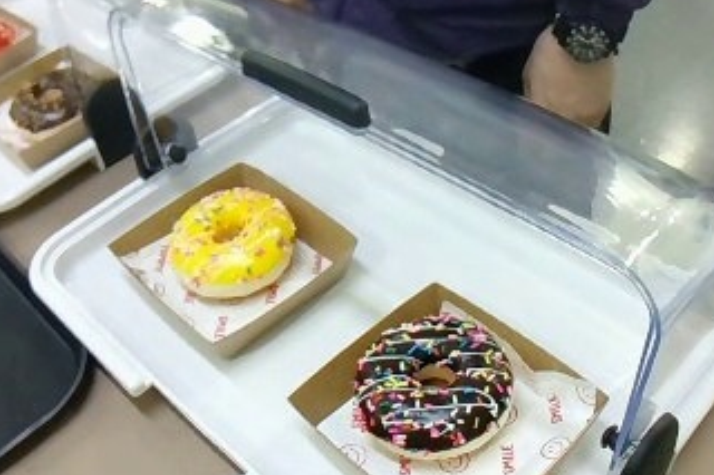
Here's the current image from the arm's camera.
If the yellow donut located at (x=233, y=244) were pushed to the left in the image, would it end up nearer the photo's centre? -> no
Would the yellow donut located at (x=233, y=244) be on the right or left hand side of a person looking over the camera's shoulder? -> left
